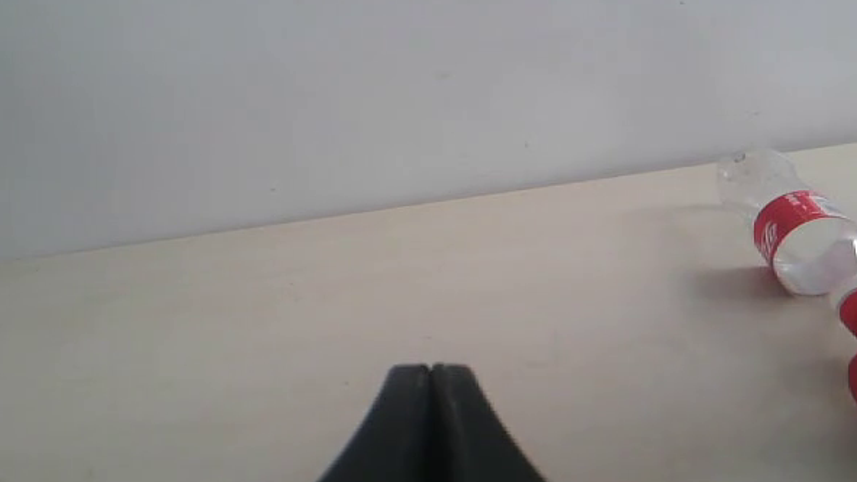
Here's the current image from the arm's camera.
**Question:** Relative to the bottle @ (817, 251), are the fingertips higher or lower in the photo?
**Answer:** lower

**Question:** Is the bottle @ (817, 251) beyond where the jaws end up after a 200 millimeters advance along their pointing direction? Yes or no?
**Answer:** yes

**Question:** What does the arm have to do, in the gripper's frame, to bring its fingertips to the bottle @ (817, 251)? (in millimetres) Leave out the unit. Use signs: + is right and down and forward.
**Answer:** 255, 110, 340

